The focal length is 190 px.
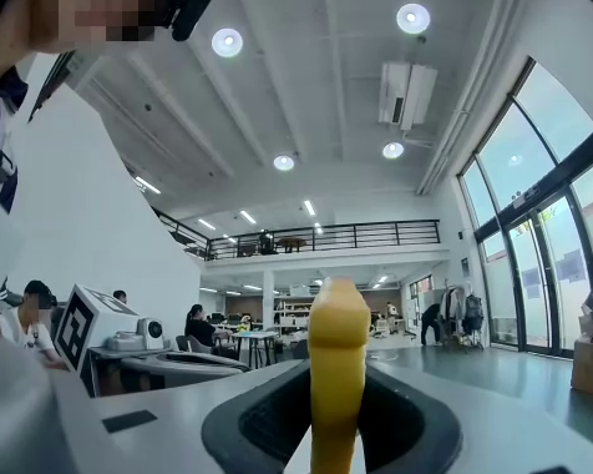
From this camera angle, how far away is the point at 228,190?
7290 millimetres

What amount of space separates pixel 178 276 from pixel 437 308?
241.84 inches

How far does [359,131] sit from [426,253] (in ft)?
13.273

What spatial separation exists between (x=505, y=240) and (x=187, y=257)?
21.388 feet

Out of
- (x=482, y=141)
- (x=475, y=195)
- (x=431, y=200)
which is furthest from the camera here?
(x=431, y=200)

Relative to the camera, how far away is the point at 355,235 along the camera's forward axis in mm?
5465

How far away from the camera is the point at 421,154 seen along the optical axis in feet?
16.715

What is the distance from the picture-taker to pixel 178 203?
7919mm

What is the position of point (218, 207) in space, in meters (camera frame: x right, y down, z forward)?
(-3.014, -1.167, 7.318)

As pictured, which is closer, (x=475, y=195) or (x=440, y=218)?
(x=475, y=195)

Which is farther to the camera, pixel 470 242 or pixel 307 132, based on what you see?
pixel 307 132

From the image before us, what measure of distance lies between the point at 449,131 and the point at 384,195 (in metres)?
2.905

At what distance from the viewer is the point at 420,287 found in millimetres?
6291

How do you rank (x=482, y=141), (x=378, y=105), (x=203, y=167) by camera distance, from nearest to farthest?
(x=482, y=141) → (x=378, y=105) → (x=203, y=167)

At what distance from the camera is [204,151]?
6.132 meters

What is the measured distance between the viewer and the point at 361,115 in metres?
4.625

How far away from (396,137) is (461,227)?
3213 millimetres

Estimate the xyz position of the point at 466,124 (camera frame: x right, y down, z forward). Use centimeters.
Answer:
(355.6, -272.7, 291.6)

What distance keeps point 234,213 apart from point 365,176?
5760mm

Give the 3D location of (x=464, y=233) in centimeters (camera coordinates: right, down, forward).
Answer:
(404.7, -23.4, 352.9)

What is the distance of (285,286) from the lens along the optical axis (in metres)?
6.960

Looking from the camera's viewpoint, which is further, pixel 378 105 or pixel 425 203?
pixel 425 203

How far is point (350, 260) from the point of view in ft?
16.531
